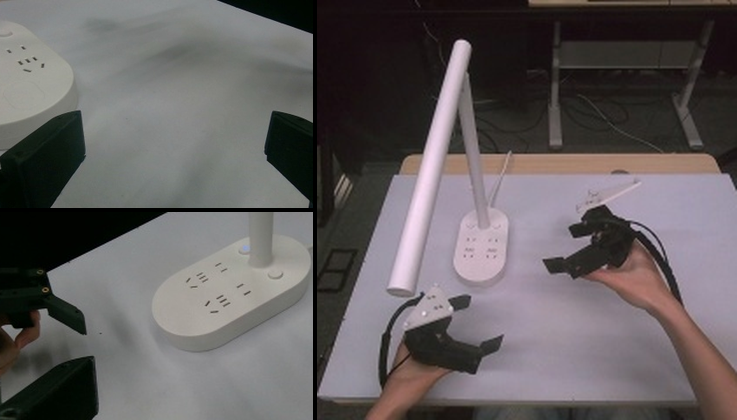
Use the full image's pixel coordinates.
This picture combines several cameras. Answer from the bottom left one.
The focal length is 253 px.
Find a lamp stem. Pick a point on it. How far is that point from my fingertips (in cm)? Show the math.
Where the fingertips would meet: at (211, 365), depth ≈ 11.2 cm
Lamp stem: at (260, 235), depth ≈ 23.6 cm
Forward = object depth - fingertip depth = 23.6 - 11.2 = 12.4 cm
Right of the fingertips ≈ 5.6 cm
Down from the fingertips ≈ -11.2 cm
Total distance = √(forward² + right² + down²) = √(12.4² + 5.6² + (-11.2)²) = 17.6 cm
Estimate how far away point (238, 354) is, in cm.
25.0
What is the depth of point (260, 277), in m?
0.258
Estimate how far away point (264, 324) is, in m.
0.262
